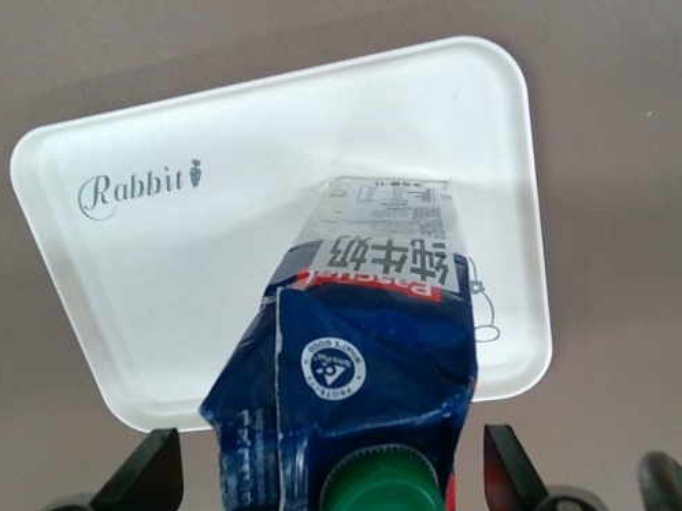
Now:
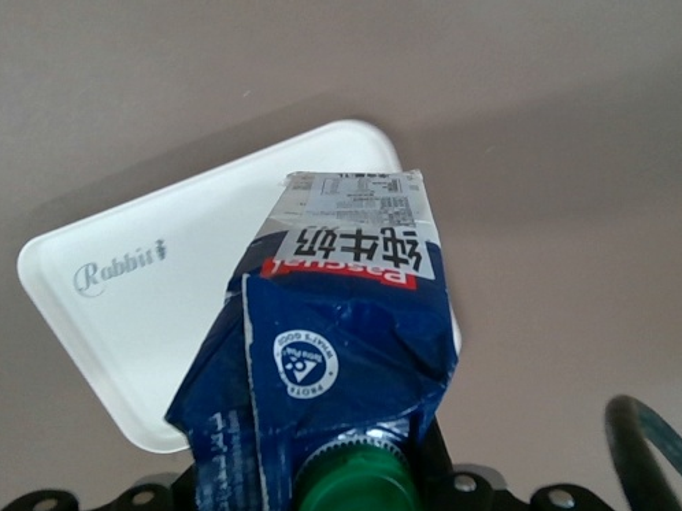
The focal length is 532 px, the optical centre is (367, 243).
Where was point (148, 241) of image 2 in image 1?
[181, 159]
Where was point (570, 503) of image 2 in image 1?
on the gripper
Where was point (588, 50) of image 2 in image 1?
out of view
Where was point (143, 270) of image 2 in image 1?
[167, 196]
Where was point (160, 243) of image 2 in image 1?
[197, 164]
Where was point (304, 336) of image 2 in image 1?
moved
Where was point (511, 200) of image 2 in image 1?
[661, 185]
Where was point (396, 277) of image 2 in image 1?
moved
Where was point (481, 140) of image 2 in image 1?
[642, 97]
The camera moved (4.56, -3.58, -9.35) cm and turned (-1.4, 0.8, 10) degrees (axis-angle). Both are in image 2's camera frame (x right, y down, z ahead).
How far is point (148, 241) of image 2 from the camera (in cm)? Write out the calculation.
Match in image 1: (181, 159)
Lens distortion: small
With the camera's turn undone = (181, 159) rotated by (1.4, -0.8, -10) degrees = (159, 180)
Shift in y = 180 - 241 = -61 px
Pixels from centre = 180 - 243 = -63 px
Depth = (focal length * move down - pixels from centre * move ahead) / shift = (532 * (-3.58) - (-63) * (-9.35)) / (-61) = (-1904.56 - 589.05) / (-61) = -2493.61 / (-61) = 40.9 cm
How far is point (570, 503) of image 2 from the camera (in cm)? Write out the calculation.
Match in image 1: it moves with the camera, so can't triangulate
Depth by eye ≈ 10.5 cm
